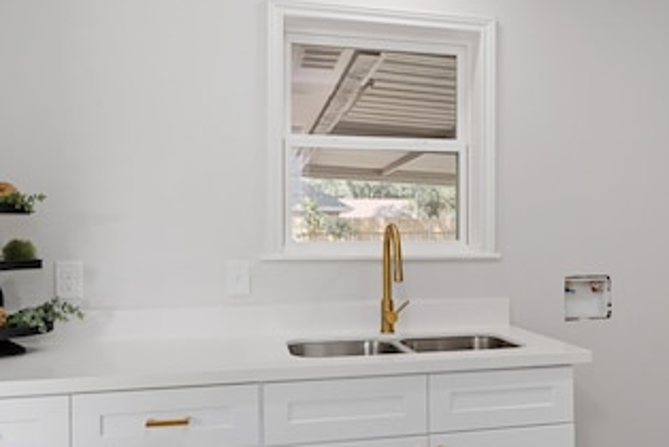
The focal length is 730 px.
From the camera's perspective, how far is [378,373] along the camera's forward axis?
2.08 meters

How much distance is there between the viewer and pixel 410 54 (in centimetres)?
291

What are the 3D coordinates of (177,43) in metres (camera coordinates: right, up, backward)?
(-0.54, 0.63, -2.65)

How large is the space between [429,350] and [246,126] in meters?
1.05

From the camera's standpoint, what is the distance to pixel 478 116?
2842 millimetres

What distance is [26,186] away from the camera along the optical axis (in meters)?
2.56

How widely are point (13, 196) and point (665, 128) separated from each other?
2470 millimetres

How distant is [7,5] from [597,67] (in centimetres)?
219

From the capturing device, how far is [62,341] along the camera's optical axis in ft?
8.26

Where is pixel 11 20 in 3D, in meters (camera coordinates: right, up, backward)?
(-1.05, 0.67, -2.57)

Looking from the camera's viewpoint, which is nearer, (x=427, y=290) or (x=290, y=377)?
(x=290, y=377)

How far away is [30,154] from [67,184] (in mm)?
147

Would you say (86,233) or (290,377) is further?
(86,233)

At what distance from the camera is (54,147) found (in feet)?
8.46

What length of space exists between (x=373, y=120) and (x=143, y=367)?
133 centimetres

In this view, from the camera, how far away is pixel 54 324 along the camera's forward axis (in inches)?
97.3

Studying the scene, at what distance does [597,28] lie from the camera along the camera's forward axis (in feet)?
9.56

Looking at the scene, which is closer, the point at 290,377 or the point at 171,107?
the point at 290,377

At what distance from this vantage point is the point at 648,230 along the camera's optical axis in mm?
2935

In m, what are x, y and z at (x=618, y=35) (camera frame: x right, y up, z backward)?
(1.19, 0.79, -2.93)

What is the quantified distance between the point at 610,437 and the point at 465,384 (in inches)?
44.5
